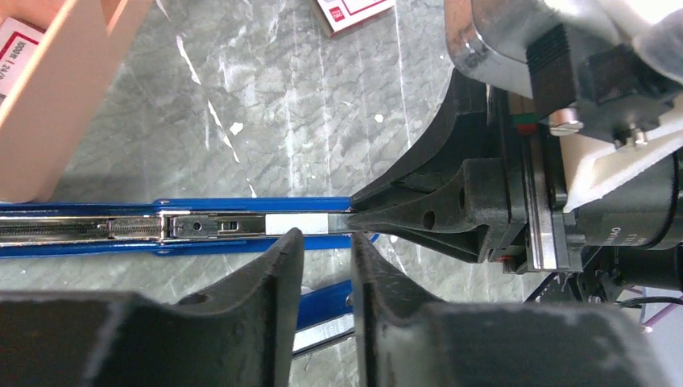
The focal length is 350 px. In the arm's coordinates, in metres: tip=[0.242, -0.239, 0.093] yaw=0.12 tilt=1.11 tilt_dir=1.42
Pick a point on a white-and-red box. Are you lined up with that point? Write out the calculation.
White-and-red box: pixel (20, 36)
Where the gripper would land if lowered vertically: (266, 239)
Error right in the picture ≈ -0.126 m
Error up in the picture ≈ 0.089 m
Picture right, in the arm's axes = (cos(yaw), sin(yaw)) = (cos(0.12), sin(0.12)) = (0.993, 0.120)
Picture up, in the arm's axes = (-sin(yaw), cos(yaw)) = (-0.120, 0.993)
Move = error right * picture right + error up * picture up = -0.126 * (0.993, 0.120) + 0.089 * (-0.120, 0.993) = (-0.136, 0.073) m
Target = tip + move = (0.242, -0.239) + (-0.136, 0.073) = (0.106, -0.166) m
Distance to move = sqrt((-0.136)^2 + 0.073^2) = 0.154 m
Lined up (within 0.02 m)? 0.154 >= 0.02, so no
